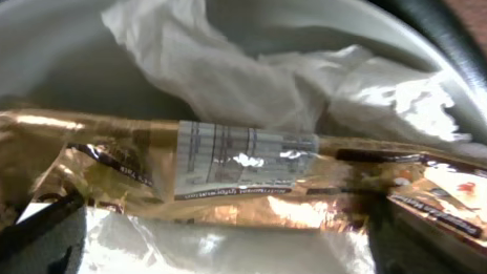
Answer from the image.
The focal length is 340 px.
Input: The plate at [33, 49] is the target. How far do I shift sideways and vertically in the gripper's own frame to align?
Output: It's 5 centimeters to the left and 4 centimeters up in the gripper's frame.
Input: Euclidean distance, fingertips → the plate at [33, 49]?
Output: That's about 7 centimeters.
